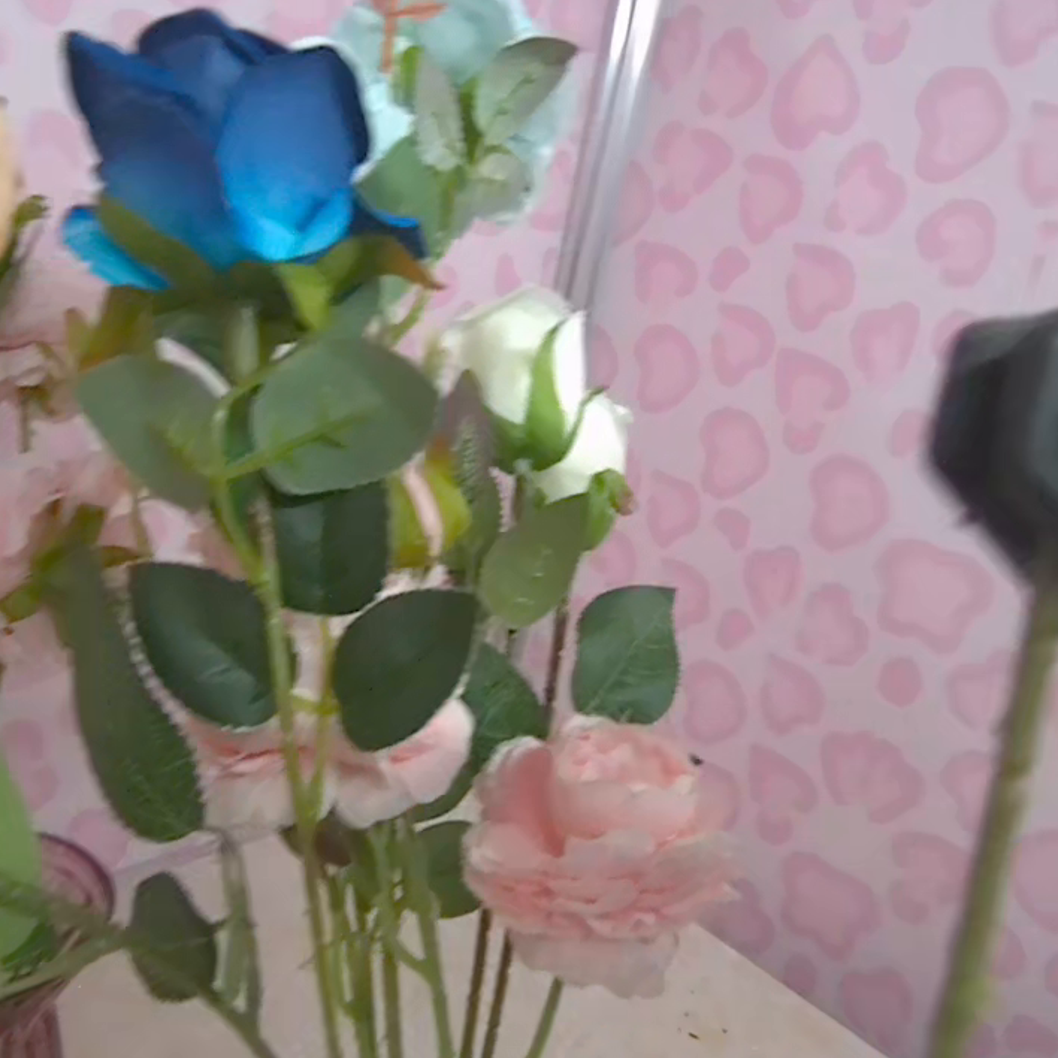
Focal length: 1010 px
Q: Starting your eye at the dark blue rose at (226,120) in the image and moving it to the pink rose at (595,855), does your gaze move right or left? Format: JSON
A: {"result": "right"}
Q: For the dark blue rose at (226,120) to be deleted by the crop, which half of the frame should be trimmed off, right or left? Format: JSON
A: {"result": "left"}
